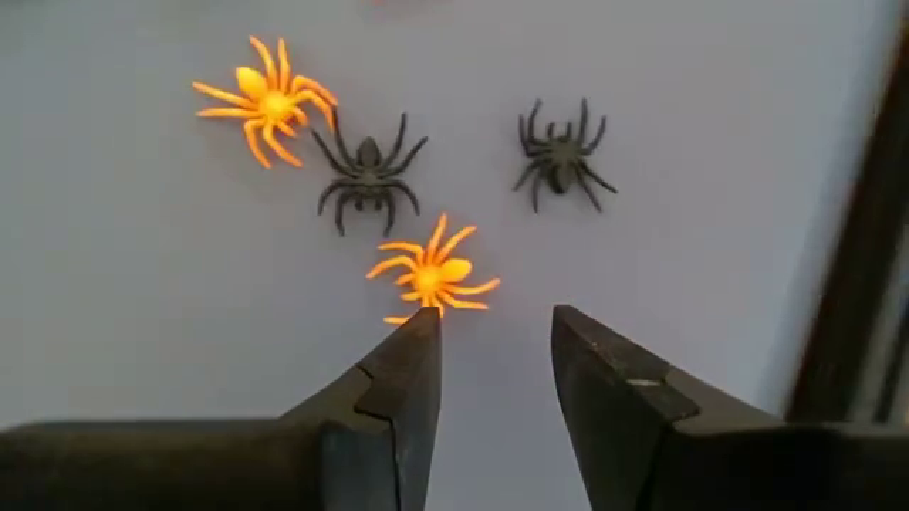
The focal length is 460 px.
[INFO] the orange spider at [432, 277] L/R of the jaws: left
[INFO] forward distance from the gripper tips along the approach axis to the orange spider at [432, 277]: 1.6 centimeters
